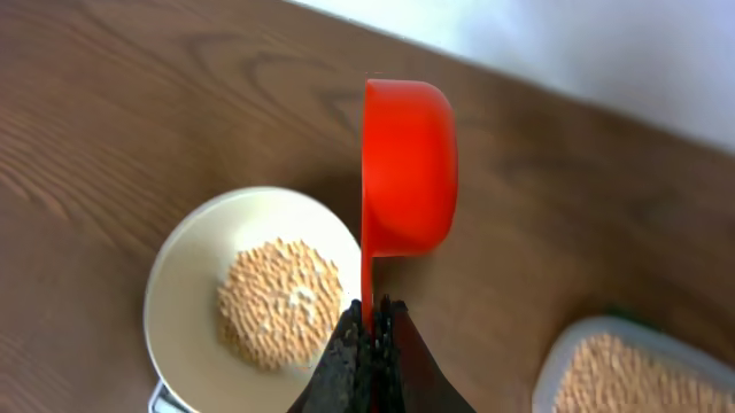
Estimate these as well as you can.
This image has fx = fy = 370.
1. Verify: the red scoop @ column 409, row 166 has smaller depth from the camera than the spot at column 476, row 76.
yes
